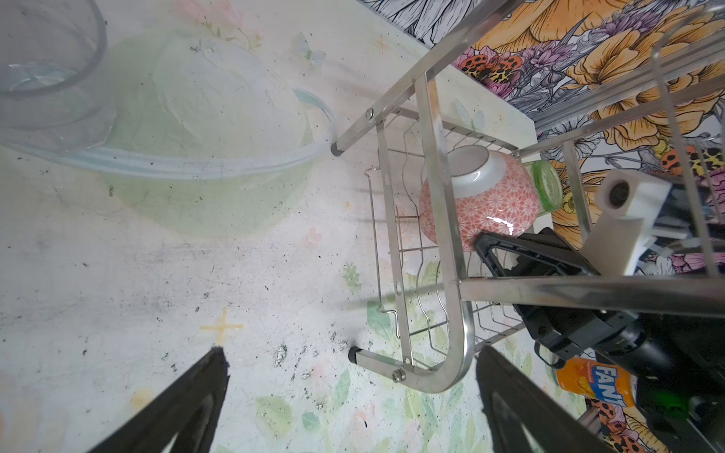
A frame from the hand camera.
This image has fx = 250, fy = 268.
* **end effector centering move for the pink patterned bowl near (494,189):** Right: 12.9 centimeters and up: 0.7 centimeters.
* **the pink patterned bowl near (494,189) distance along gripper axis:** 15.1 centimeters.
